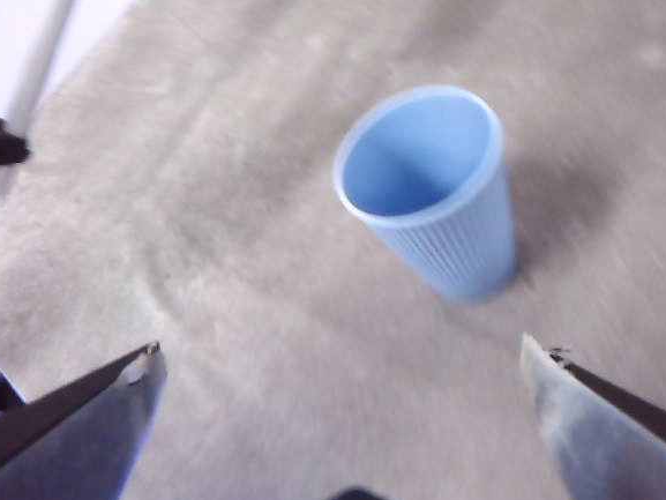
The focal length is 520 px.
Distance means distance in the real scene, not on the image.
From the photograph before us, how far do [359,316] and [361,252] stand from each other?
0.168 ft

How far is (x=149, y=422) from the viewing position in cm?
12.0

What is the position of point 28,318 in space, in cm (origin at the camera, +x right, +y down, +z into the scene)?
(-29.3, 6.6, 51.2)

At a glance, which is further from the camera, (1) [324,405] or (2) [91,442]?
(1) [324,405]

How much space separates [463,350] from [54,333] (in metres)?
0.374

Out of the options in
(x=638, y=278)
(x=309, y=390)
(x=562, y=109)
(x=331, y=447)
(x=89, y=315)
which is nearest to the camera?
(x=638, y=278)

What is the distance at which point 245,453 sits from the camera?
0.332 metres

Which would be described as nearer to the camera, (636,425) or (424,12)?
(636,425)

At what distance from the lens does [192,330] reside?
0.407 metres

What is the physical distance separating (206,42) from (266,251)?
35.0 cm

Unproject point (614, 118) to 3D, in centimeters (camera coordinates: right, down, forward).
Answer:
(18.2, -8.5, 33.4)

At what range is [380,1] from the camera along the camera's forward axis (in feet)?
1.699

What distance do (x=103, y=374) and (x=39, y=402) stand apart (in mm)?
14

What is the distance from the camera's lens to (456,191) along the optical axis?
12.42 inches

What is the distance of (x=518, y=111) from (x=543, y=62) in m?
0.047

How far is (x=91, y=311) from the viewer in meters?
0.475

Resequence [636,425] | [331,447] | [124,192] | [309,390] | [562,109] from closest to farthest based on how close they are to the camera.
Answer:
1. [636,425]
2. [331,447]
3. [309,390]
4. [562,109]
5. [124,192]

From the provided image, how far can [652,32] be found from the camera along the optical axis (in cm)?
35.4

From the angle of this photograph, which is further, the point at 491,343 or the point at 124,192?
the point at 124,192

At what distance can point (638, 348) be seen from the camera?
10.26 inches

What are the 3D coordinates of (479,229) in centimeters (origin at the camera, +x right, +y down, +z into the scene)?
(7.0, -1.0, 24.6)

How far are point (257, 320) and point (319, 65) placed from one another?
26.6cm

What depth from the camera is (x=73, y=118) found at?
0.695 metres
